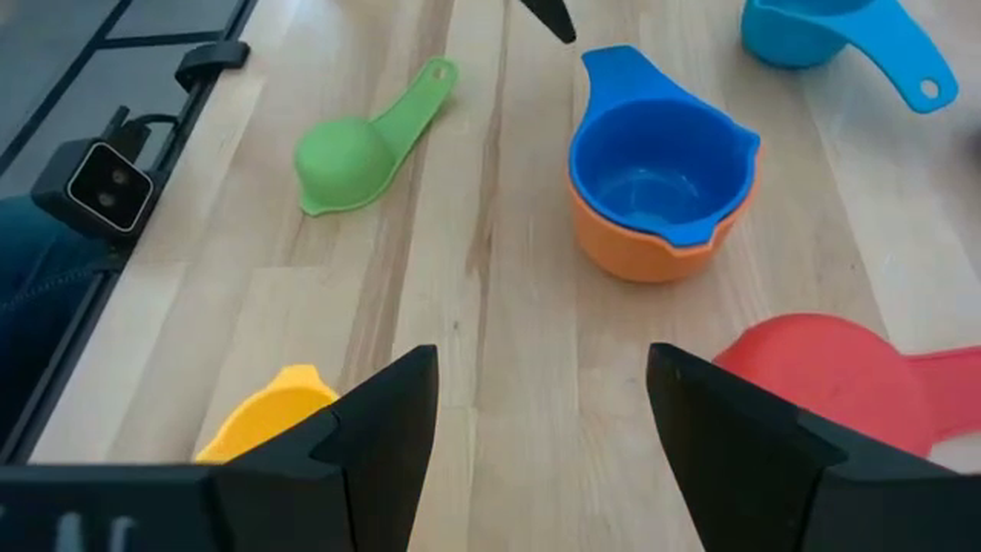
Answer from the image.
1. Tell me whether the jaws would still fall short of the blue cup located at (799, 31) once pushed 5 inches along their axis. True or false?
true
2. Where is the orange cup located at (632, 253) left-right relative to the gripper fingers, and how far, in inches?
right by 1.9
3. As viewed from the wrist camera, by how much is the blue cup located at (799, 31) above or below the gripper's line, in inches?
up by 3.5
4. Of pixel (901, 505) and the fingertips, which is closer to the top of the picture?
the fingertips
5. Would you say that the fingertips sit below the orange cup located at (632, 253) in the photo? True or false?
true
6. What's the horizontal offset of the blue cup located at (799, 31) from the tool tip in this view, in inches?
right by 6.5
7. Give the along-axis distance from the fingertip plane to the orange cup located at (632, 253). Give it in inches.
4.3
